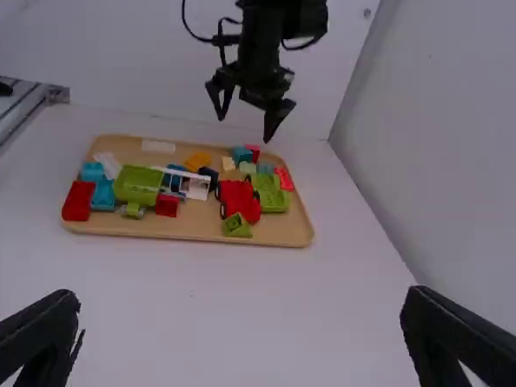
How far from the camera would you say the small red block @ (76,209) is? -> Roughly 47 cm.
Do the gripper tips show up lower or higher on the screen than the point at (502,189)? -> Lower.
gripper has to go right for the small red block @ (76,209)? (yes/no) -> No.
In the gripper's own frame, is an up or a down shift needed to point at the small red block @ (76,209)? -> Down.
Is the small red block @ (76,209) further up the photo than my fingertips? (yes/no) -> Yes.
